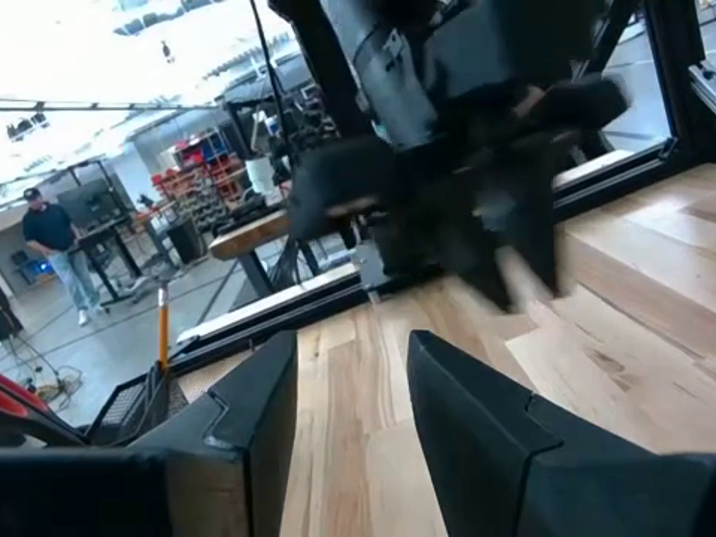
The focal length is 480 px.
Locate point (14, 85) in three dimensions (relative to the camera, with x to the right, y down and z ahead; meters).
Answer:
(-2.941, -1.567, 3.867)

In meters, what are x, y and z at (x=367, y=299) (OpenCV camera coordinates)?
(0.011, 0.039, 0.619)

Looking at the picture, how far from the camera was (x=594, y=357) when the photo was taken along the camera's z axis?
14.17 inches

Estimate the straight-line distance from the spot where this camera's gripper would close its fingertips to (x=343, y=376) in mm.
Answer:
371

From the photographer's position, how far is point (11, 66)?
3816 millimetres

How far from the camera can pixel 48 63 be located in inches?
155.60

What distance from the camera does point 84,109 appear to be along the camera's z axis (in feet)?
13.776

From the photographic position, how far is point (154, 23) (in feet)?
13.641

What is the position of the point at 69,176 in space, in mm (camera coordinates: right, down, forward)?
(-2685, -855, 4260)

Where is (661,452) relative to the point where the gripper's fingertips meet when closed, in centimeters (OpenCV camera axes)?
(16.1, 7.9, 16.0)

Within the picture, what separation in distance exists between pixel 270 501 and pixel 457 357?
0.041m

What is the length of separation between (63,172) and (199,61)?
5.306ft

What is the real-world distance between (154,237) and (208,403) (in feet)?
16.311

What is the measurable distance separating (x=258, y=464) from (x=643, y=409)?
0.306 m

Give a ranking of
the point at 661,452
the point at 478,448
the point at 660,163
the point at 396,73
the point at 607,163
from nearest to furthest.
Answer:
the point at 478,448 < the point at 396,73 < the point at 661,452 < the point at 660,163 < the point at 607,163

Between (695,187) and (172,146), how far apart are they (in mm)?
4609

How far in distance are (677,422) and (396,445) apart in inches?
6.79

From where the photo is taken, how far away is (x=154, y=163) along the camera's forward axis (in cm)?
447.5

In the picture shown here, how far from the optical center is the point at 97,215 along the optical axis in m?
4.382

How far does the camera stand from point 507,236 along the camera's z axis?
24.7cm

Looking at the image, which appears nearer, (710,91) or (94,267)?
(710,91)

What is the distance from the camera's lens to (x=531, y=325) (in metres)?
0.425

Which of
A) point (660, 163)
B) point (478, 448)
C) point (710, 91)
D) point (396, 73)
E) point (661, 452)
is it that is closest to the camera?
point (478, 448)

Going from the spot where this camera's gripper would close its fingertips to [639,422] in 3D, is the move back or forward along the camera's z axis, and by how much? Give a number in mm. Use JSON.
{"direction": "forward", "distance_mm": 183}

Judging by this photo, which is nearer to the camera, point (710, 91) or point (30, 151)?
point (710, 91)

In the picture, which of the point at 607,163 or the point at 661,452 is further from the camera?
the point at 607,163

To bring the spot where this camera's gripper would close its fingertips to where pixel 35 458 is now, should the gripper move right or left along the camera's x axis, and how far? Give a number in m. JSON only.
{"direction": "left", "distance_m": 0.024}
